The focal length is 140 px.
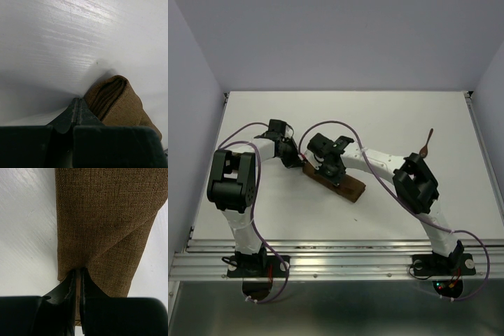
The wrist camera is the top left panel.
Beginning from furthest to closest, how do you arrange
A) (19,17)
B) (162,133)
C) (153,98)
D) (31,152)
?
(162,133)
(153,98)
(19,17)
(31,152)

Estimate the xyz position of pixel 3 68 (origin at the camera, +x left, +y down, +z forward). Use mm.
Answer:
(58, -11, 97)

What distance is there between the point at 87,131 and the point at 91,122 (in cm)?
5.0

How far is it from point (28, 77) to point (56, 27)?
0.044 meters

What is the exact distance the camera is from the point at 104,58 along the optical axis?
13.7 cm

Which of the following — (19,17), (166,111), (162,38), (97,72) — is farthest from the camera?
(166,111)

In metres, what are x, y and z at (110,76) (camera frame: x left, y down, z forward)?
(-0.030, -0.009, 0.156)

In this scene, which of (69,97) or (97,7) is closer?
(97,7)

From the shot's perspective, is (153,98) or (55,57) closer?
(55,57)

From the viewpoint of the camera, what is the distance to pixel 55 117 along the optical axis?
0.486 ft

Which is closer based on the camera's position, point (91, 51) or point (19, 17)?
point (19, 17)

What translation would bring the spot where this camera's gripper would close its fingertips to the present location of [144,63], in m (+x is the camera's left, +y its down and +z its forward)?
(-0.081, -0.045, 0.024)

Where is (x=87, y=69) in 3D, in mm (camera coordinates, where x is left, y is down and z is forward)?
(-3, -14, 135)

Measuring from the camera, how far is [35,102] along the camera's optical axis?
126mm

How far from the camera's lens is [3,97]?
108mm

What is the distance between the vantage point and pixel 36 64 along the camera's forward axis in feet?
0.353

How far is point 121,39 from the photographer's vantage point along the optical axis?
0.135 m

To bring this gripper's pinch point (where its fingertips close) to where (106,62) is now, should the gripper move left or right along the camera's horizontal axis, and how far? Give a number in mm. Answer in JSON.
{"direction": "right", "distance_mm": 28}

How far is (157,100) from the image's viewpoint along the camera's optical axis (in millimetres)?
251

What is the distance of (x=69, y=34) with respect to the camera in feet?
0.353

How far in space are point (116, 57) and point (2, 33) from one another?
10.3 centimetres

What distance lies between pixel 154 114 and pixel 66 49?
0.824ft

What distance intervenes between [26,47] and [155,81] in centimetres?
19.1

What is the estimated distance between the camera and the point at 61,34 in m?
0.104

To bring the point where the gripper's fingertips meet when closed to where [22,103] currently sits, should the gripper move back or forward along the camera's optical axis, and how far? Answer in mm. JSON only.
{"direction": "back", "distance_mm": 29}

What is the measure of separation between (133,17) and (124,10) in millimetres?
15

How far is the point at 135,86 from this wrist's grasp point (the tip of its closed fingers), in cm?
8.9
